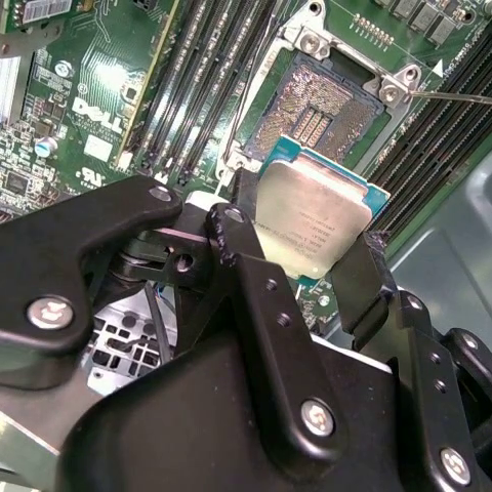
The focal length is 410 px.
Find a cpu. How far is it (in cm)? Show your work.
Position in the image: (313, 217)
Opposite edges: (257, 187), (354, 242)
Size in the image = √((354 - 257)² + (242 - 187)²) = 112 px
True size ≈ 4.2 cm
Depth = focal length × true size / size in the image = 410 × 4.2 / 112 = 15.4 cm
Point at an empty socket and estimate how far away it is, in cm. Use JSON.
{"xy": [323, 107], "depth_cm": 20.4}
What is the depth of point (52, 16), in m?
0.150
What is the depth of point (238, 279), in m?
0.084
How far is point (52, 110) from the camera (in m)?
0.209
